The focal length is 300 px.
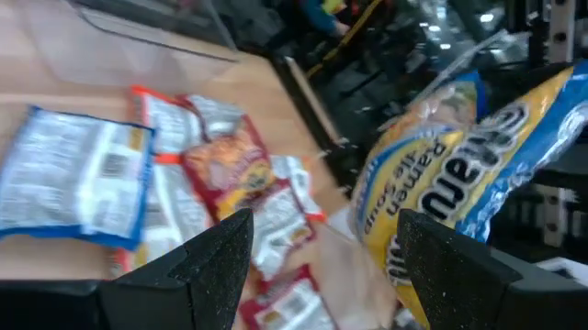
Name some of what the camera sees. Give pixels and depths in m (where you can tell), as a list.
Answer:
- held packet (459,174)
- blue-edged packet (74,183): 0.250 m

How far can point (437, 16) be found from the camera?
2922mm

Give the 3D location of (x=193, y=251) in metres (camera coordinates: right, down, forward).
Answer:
(-0.025, 0.020, 0.071)

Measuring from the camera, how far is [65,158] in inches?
10.05

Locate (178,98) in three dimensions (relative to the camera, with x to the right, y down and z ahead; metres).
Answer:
(-0.165, -0.097, 0.415)

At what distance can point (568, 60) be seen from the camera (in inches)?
6.69

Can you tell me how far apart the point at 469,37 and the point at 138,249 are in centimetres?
350.6

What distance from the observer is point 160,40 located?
0.496 m

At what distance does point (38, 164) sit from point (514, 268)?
313 mm

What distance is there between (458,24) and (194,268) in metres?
3.573

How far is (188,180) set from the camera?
0.360 metres

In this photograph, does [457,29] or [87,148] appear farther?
[457,29]

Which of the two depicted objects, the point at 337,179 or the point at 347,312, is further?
the point at 337,179

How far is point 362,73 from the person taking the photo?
3.321 meters

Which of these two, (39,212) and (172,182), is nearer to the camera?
(39,212)

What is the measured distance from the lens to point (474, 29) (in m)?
2.884

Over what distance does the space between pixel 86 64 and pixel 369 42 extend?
3262mm

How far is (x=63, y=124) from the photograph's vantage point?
0.274 meters
